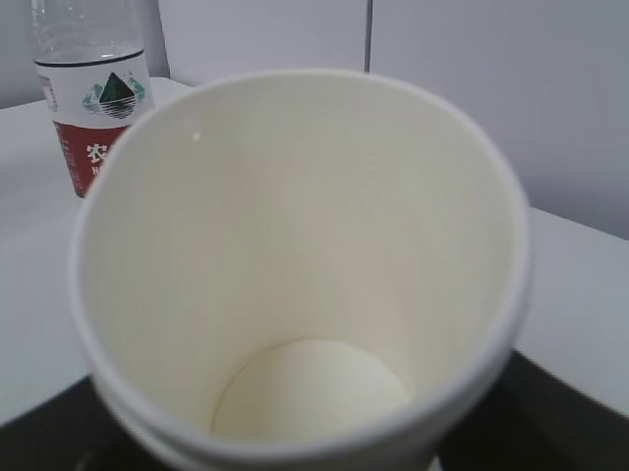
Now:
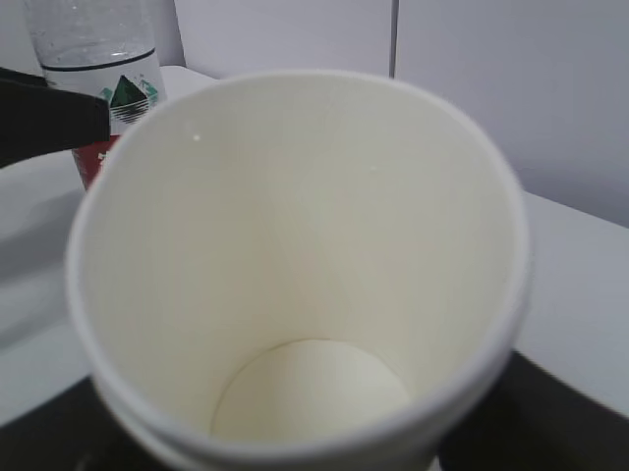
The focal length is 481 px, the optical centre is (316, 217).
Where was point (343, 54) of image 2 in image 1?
[321, 57]
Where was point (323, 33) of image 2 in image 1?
[302, 38]
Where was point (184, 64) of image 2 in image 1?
[167, 73]
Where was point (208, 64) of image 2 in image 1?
[191, 71]
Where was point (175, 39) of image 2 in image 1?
[158, 49]
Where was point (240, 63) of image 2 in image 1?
[222, 69]
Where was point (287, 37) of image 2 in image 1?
[267, 43]
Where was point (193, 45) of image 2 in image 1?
[176, 54]
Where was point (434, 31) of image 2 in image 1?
[405, 33]
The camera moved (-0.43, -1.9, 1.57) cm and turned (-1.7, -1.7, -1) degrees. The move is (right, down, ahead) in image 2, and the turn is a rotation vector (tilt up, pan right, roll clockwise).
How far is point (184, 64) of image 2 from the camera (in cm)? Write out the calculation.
Same point in image 1: (167, 73)
Lens distortion: small
Without the rotation = (167, 73) rotated by (1.7, 1.7, 1) degrees = (184, 56)
Parallax in y = 56 − 64 = -8 px, too small to triangulate
Estimated depth ≈ 77.2 cm
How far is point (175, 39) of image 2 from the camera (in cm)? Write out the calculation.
Same point in image 1: (158, 49)
Lens distortion: small
Without the rotation = (158, 49) rotated by (1.7, 1.7, 1) degrees = (175, 32)
Parallax in y = 32 − 39 = -7 px, too small to triangulate
Estimated depth ≈ 74.7 cm
